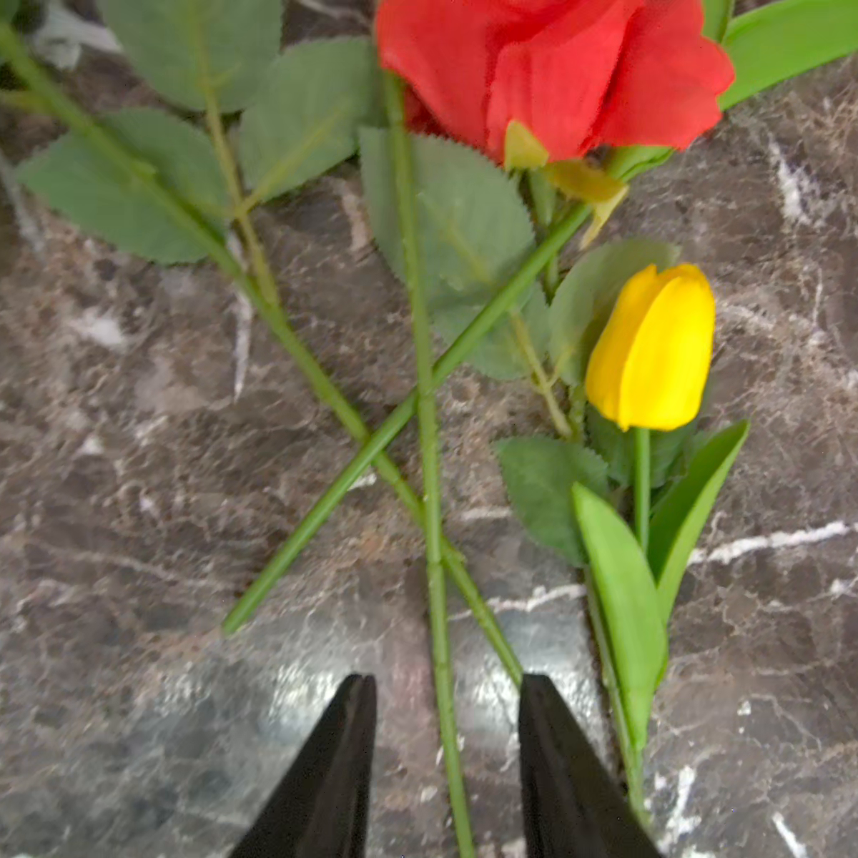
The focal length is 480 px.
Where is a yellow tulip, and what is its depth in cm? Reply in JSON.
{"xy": [651, 359], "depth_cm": 13.4}
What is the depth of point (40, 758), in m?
0.148
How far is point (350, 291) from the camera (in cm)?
14.8
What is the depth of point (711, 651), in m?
0.197
